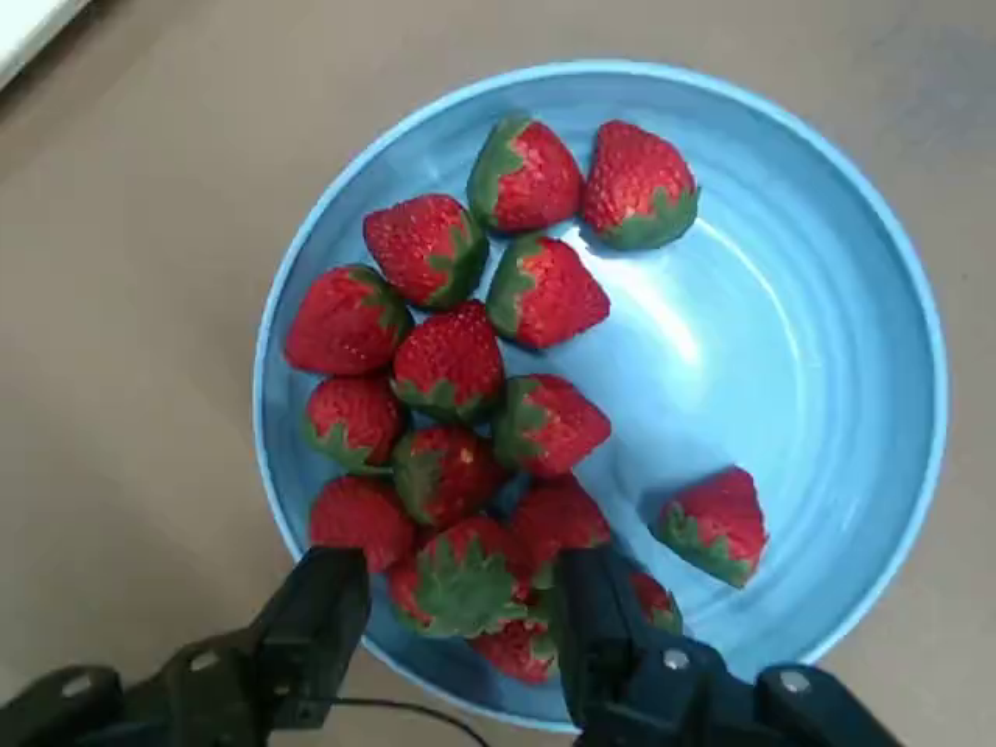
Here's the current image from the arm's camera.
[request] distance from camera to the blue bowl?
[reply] approx. 186 mm
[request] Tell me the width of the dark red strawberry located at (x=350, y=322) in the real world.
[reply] approx. 30 mm
